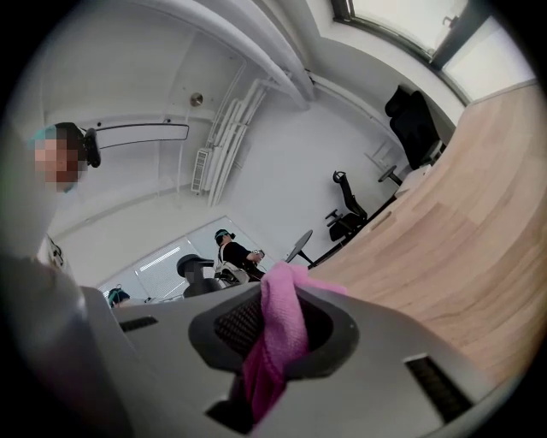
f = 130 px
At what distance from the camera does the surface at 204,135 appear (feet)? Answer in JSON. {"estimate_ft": 7}
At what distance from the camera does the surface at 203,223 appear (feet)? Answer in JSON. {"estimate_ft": 8}
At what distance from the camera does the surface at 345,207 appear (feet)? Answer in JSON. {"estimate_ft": 6}
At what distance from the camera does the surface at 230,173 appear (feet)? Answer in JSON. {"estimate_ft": 9}
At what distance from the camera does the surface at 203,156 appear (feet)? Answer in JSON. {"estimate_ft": 6}
